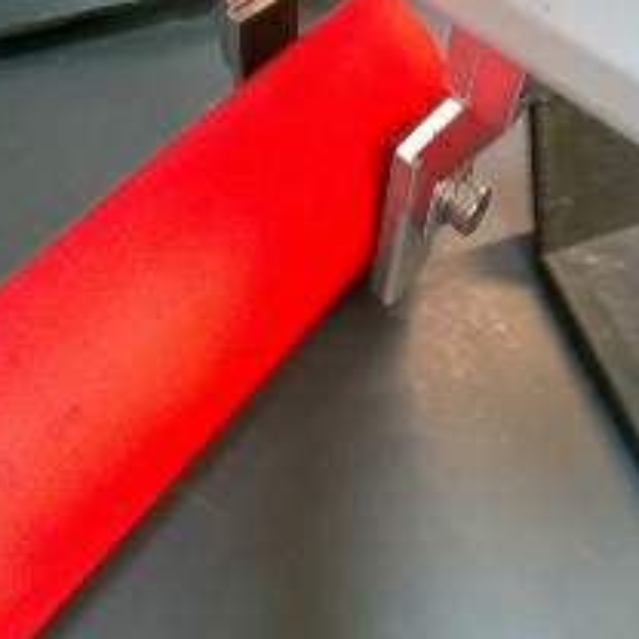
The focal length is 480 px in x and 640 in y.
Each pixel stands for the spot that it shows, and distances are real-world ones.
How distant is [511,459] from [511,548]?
0.018m

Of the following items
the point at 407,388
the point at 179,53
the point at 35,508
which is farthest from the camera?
the point at 179,53

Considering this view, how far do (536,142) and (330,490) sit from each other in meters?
0.098

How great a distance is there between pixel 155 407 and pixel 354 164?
67 millimetres

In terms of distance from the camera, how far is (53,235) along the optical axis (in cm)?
16.4

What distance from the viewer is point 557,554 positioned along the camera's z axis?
0.122m

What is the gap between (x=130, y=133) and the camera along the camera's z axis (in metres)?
0.187

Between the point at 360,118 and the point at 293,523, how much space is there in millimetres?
81

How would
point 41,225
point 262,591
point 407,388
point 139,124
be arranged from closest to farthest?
point 262,591
point 407,388
point 41,225
point 139,124

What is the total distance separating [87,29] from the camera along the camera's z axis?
21.8cm

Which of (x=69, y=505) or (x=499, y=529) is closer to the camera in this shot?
(x=69, y=505)

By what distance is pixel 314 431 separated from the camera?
135 mm

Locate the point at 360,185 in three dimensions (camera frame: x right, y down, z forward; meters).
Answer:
(0.011, -0.027, 0.128)

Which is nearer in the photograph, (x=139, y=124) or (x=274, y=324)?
(x=274, y=324)

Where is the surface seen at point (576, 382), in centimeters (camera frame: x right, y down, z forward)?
(7.4, 1.4, 14.2)

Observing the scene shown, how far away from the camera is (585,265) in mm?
151

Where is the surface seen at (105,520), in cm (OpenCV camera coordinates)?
(-4.8, 3.4, 10.6)

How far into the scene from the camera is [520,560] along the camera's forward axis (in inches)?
4.78

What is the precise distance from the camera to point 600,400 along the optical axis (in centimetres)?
14.0

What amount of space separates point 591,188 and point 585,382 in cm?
4.6

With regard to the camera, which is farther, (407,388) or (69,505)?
(407,388)

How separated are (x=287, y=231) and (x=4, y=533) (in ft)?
0.253

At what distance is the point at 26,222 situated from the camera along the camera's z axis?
0.167 m
